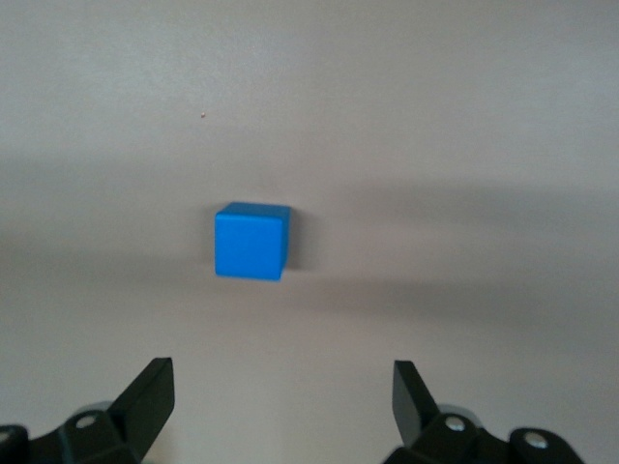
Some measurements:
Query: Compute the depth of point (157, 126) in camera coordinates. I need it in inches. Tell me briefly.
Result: Roughly 11.9 in from the viewpoint.
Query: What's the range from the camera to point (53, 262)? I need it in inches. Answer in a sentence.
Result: Its depth is about 13.5 in.
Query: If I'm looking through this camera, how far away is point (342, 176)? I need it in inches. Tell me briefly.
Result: Somewhere near 12.1 in.
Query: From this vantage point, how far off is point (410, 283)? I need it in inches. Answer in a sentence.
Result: I'd estimate 13.0 in.
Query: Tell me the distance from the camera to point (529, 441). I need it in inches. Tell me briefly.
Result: About 3.7 in.
